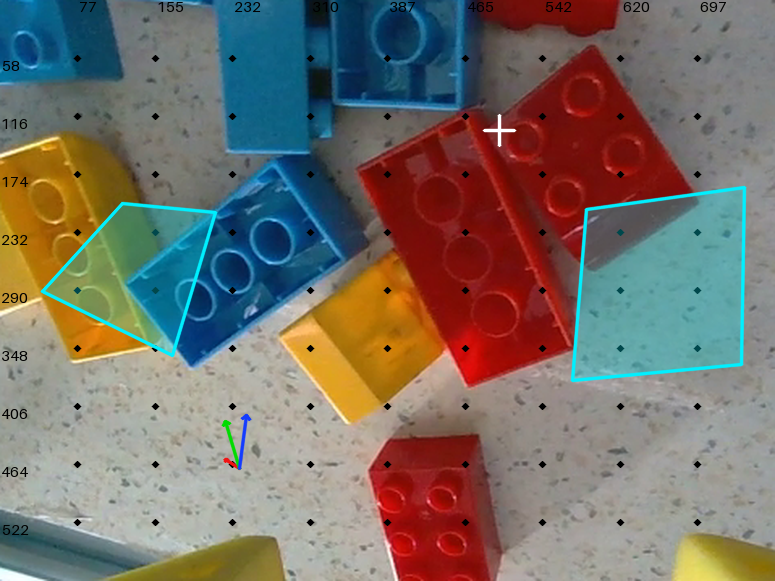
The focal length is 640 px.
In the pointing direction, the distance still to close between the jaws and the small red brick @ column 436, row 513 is 8.0 cm.
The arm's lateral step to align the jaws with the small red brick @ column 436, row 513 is 1.1 cm to the left.
